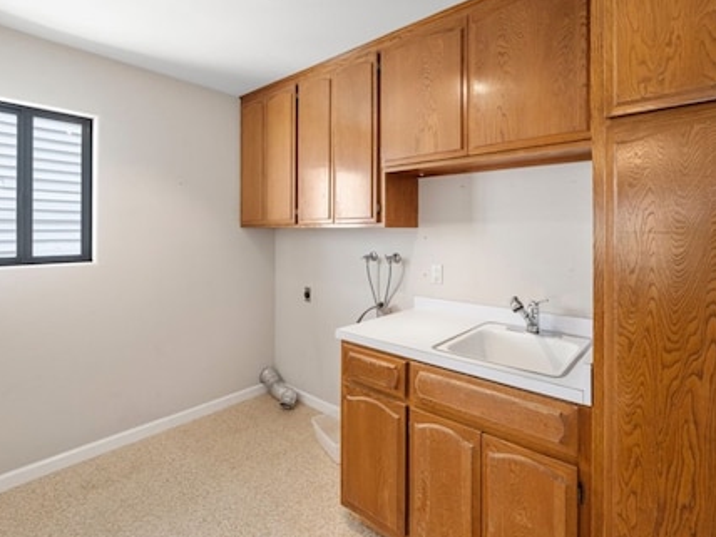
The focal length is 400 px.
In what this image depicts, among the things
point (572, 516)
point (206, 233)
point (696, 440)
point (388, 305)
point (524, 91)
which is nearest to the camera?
point (696, 440)

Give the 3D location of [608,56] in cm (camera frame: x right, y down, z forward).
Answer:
(67, -57, 93)

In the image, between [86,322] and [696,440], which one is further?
[86,322]

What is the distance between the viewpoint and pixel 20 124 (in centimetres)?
245

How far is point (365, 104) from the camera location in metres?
2.17

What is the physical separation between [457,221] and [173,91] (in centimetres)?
215

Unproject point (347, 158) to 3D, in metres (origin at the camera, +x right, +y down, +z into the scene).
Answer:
(-0.04, -0.65, 2.32)

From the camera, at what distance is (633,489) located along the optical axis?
0.98 metres

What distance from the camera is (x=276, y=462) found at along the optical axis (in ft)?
8.51

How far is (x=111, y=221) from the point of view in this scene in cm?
274

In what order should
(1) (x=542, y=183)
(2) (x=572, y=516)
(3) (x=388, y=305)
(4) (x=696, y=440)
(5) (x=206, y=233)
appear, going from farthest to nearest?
(5) (x=206, y=233) → (3) (x=388, y=305) → (1) (x=542, y=183) → (2) (x=572, y=516) → (4) (x=696, y=440)

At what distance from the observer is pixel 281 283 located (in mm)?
3480

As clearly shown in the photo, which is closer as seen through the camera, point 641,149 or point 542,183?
point 641,149

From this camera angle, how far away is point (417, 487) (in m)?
1.68

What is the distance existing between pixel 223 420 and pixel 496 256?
2298 mm

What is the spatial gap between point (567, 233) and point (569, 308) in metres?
0.36

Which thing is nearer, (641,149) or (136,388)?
(641,149)

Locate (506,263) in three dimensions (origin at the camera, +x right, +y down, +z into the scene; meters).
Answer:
(0.79, -0.03, 2.02)

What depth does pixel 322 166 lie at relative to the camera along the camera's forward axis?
8.22 feet

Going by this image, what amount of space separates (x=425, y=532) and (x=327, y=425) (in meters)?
1.29

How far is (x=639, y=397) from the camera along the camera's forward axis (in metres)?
0.95

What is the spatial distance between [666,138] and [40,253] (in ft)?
10.0

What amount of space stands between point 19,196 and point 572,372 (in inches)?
115
